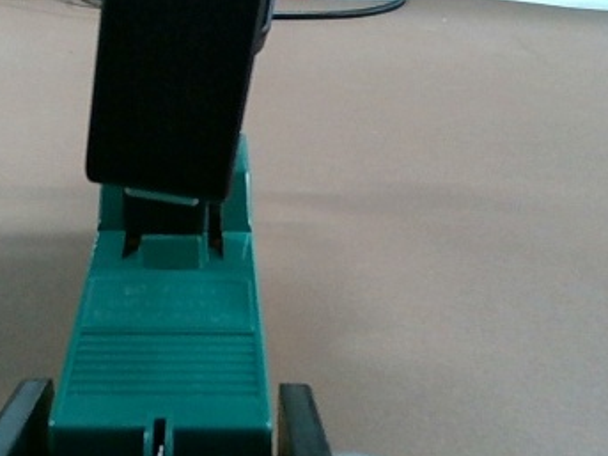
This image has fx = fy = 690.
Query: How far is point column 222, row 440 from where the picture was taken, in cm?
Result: 13
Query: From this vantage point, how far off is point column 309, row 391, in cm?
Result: 16
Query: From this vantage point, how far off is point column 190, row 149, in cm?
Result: 14
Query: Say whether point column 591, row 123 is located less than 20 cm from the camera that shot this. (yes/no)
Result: no
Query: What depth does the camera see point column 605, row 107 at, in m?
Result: 0.40
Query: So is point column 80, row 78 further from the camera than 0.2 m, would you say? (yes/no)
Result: yes
